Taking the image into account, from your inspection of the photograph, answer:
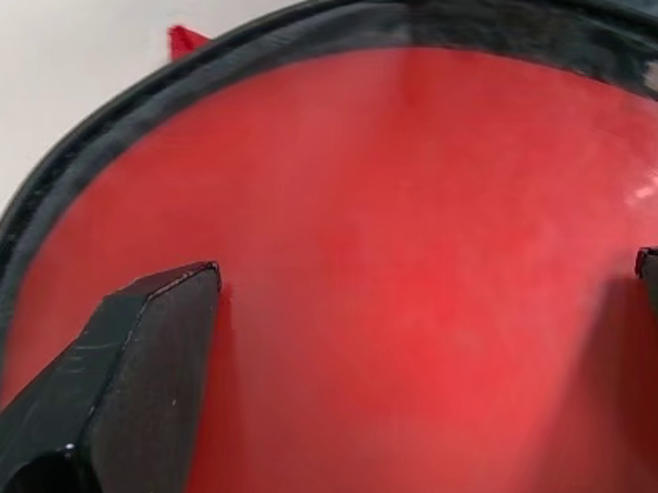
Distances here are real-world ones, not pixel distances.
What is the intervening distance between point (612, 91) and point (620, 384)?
65 mm

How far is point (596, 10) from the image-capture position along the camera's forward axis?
0.426ft

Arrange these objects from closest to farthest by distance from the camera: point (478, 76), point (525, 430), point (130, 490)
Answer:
point (130, 490) → point (525, 430) → point (478, 76)

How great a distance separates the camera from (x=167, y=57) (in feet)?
0.506

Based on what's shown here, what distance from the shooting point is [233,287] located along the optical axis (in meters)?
0.109

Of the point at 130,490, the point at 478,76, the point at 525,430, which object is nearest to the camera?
the point at 130,490

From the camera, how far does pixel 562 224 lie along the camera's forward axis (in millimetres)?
112

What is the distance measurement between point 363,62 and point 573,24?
47 mm

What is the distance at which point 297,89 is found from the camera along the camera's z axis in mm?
131

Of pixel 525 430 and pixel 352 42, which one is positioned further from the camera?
pixel 352 42

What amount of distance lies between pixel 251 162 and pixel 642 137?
0.260 feet

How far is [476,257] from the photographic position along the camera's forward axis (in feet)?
0.358

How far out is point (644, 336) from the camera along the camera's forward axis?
0.099 meters

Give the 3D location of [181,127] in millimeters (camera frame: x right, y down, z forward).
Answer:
(-30, -24, 126)

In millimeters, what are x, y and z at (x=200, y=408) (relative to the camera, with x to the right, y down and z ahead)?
(-19, 25, 98)

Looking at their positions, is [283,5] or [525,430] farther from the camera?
[283,5]

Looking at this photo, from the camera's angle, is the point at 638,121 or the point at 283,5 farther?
the point at 283,5

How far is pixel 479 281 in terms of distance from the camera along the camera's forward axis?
10.7cm

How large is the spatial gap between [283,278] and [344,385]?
0.022m

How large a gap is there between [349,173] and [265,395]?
4.5 centimetres

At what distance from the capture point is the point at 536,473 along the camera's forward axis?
0.091 meters

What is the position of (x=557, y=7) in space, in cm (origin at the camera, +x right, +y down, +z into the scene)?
(5.1, -5.3, 13.3)

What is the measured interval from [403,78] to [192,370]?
0.076 m
